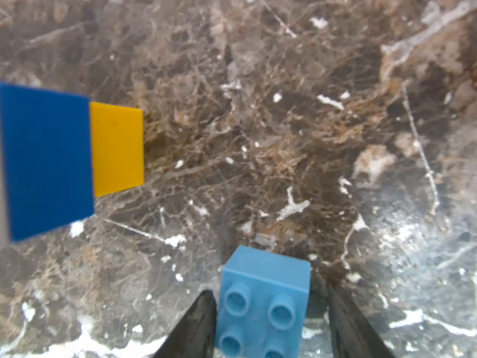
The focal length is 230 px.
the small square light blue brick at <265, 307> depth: 3 in.
